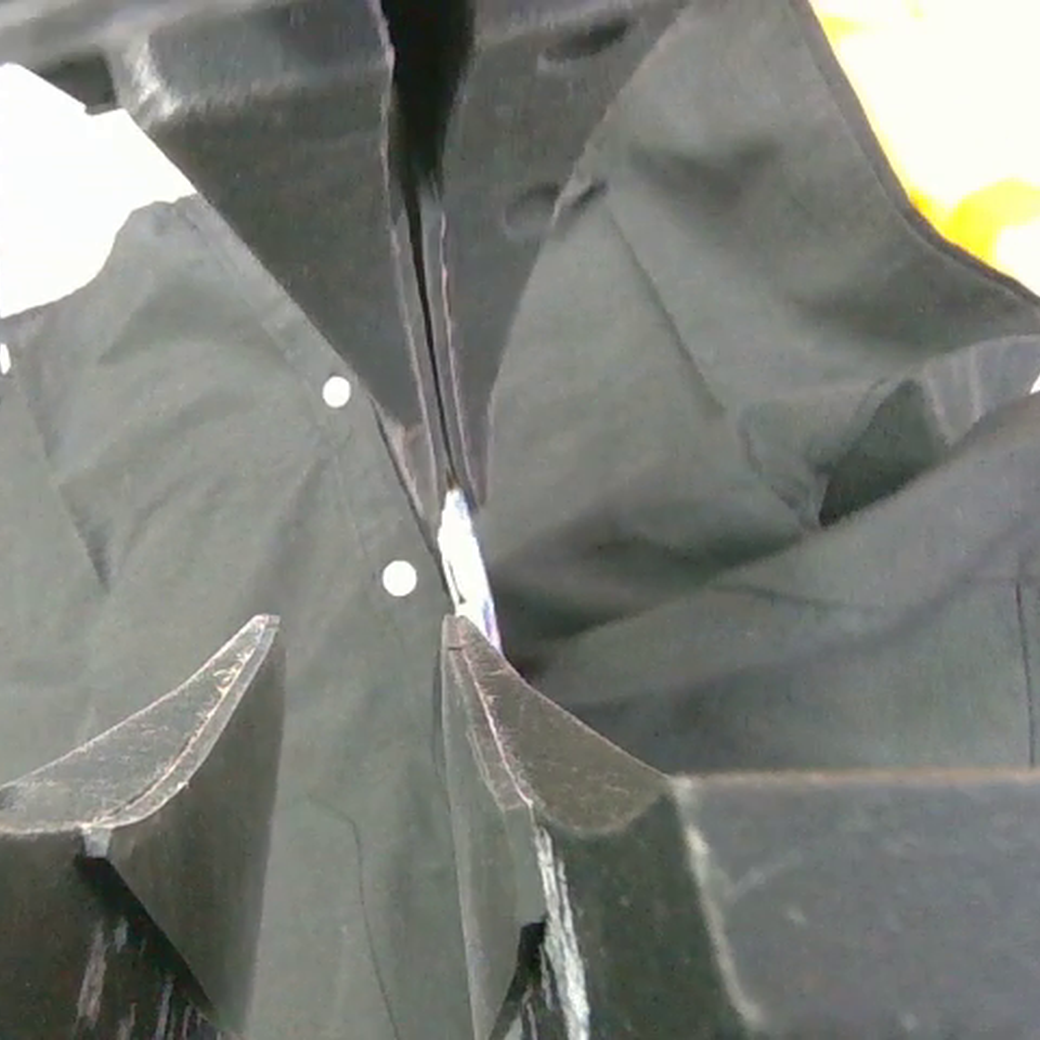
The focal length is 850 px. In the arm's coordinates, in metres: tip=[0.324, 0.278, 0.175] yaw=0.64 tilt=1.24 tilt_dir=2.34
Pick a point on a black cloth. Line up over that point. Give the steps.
Black cloth: pixel (763, 373)
Where the gripper would land: (545, 728)
Gap right in the picture ≈ 0.085 m
Gap up in the picture ≈ 0.112 m
Picture right, in the arm's axes = (cos(yaw), sin(yaw)) = (cos(0.64), sin(0.64)) = (0.802, 0.597)
Picture up, in the arm's axes = (-sin(yaw), cos(yaw)) = (-0.597, 0.802)
Move = gap right × picture right + gap up × picture up = 0.085 × (0.802, 0.597) + 0.112 × (-0.597, 0.802) = (0.001, 0.141) m
New position = tip + move = (0.324, 0.278) + (0.001, 0.141) = (0.325, 0.419) m
Distance to move = √(0.001² + 0.141²) = 0.141 m
Already lined up (within 0.02 m)? 0.141 ≥ 0.02, so no
